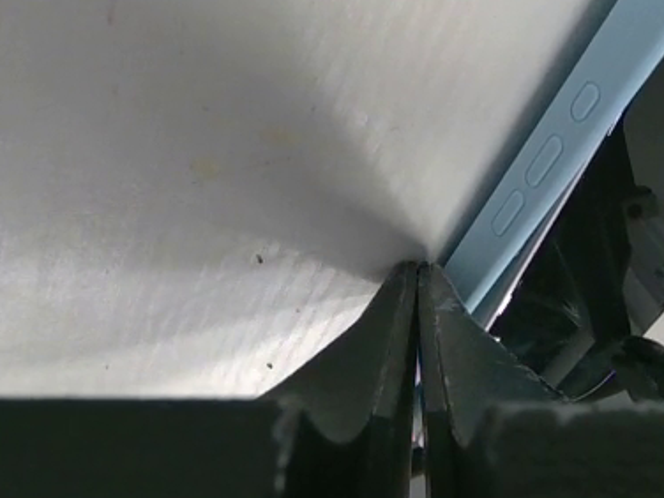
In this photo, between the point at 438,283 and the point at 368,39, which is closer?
the point at 368,39

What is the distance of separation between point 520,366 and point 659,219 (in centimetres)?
8.0

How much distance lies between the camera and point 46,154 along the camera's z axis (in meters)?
0.09

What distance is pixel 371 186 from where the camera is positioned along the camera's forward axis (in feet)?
0.39

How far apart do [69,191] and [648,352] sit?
15.2 cm

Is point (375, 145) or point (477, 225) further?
point (477, 225)

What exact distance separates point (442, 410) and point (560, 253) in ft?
0.25

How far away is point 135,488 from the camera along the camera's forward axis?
0.109 feet

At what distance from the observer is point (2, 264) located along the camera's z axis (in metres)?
0.10

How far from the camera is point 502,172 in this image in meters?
0.13

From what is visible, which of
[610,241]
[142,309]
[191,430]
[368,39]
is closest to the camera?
[191,430]

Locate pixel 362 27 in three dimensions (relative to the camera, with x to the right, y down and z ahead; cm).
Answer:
(0.4, -2.9, 8.9)

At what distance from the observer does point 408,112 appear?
0.351 feet

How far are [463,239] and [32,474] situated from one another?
11.7 centimetres

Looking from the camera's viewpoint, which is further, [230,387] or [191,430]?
[230,387]

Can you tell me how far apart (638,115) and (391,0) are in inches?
2.01

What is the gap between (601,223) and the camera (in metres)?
0.14

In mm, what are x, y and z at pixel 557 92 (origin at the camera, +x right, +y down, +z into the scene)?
(40, -28, 120)

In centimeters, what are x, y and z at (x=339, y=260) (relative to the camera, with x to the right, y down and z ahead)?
(0.1, 0.2, 13.5)

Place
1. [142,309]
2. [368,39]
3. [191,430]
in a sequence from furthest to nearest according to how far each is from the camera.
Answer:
[142,309] > [368,39] > [191,430]

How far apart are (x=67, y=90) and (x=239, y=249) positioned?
0.141 feet

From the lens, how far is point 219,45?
8.4cm

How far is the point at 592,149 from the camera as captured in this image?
0.11 m
